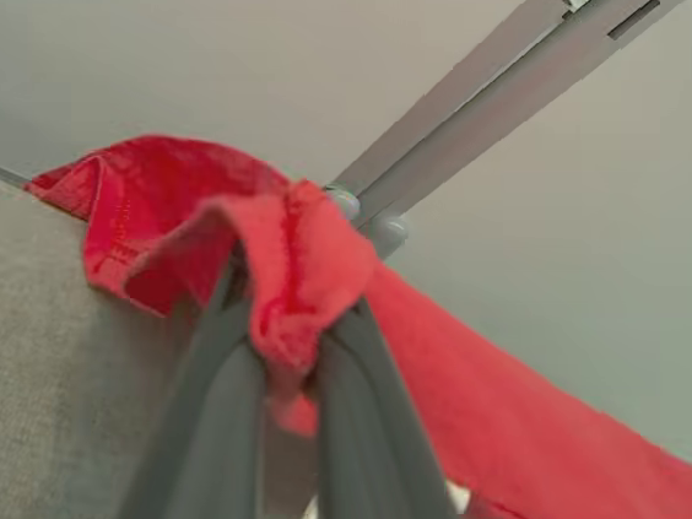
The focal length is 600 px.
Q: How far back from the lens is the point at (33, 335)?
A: ~162 mm.
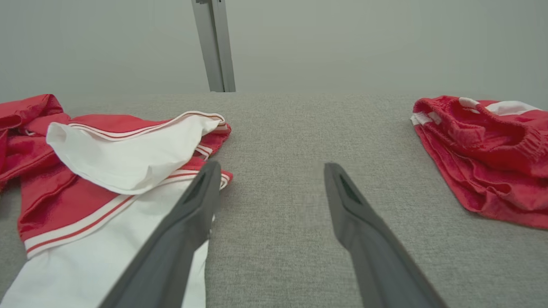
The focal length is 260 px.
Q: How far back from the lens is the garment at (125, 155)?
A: ~231 mm.
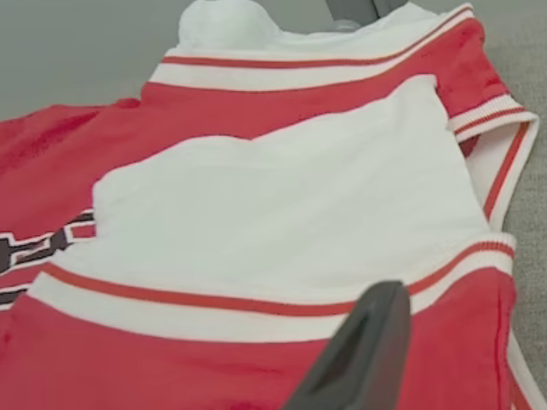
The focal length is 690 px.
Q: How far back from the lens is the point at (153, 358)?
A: ~211 mm.
